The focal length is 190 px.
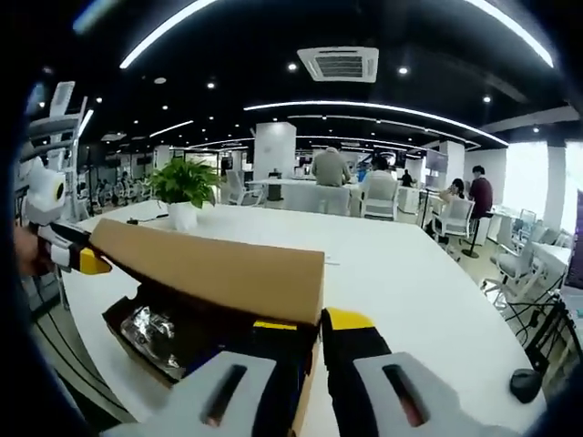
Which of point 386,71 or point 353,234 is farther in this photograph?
point 386,71

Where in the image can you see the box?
(138, 341)

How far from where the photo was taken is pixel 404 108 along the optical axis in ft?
11.021

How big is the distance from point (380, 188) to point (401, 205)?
10.943 feet

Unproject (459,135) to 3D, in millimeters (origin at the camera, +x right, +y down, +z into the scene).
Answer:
(4774, -2746, 4115)

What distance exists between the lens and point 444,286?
0.422m

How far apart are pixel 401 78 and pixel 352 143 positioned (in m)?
3.319

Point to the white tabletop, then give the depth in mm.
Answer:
(410,264), 562 mm

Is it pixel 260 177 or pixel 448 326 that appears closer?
pixel 448 326

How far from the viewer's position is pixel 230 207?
1.267 metres

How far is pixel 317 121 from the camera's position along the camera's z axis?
17.762 feet

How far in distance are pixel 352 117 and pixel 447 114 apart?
8.800 ft

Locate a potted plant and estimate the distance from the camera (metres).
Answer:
[186,188], 0.680 metres

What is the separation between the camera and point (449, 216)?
7.517ft

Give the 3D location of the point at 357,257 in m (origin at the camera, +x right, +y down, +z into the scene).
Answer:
(0.166, 0.113, 0.612)

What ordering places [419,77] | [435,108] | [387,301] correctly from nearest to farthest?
1. [387,301]
2. [419,77]
3. [435,108]

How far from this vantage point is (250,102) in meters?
3.609

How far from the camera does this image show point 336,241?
0.739 m

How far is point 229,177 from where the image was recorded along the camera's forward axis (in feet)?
8.878

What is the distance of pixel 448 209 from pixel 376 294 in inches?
106.45
